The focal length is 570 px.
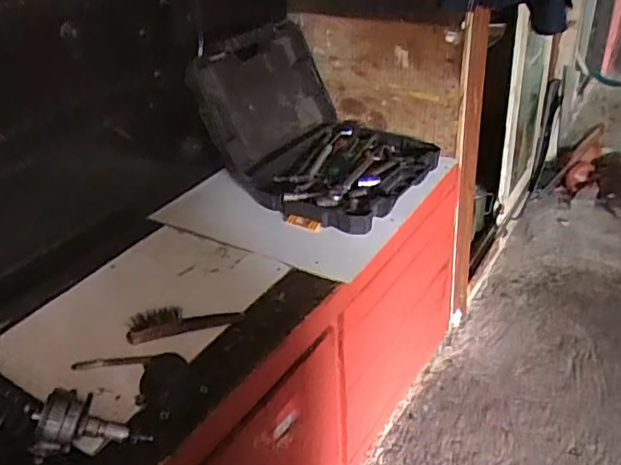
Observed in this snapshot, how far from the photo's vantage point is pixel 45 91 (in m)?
1.231

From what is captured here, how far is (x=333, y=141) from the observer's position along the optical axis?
1.505 m

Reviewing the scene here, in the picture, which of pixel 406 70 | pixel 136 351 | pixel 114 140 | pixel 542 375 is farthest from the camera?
pixel 542 375

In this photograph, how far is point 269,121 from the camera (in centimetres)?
153.3

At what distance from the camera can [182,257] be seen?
1240 millimetres

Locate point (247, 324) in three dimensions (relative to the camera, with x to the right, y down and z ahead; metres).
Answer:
(-0.113, 0.166, 1.036)

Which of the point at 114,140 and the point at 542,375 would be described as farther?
the point at 542,375

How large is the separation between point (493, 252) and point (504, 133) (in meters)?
0.457

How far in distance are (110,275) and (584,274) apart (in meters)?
1.719

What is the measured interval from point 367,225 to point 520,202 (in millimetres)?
1326

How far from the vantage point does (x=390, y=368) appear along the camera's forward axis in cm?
171.1

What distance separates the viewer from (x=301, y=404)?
44.91 inches

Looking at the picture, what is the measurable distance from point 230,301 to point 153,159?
0.460 meters

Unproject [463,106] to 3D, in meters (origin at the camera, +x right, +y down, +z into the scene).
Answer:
(0.393, -0.323, 1.469)

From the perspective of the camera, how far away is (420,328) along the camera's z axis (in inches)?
69.97

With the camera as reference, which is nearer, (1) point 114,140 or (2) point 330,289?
(2) point 330,289

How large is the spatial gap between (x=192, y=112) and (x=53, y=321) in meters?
0.546

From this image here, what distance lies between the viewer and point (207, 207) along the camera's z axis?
1430 mm

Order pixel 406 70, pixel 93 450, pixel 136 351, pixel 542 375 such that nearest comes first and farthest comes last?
1. pixel 93 450
2. pixel 136 351
3. pixel 406 70
4. pixel 542 375

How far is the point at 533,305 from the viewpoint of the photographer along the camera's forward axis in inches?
80.15

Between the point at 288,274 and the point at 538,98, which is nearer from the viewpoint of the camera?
the point at 288,274

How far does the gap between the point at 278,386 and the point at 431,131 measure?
2.757 feet

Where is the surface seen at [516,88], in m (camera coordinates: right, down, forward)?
(0.777, -0.544, 2.168)
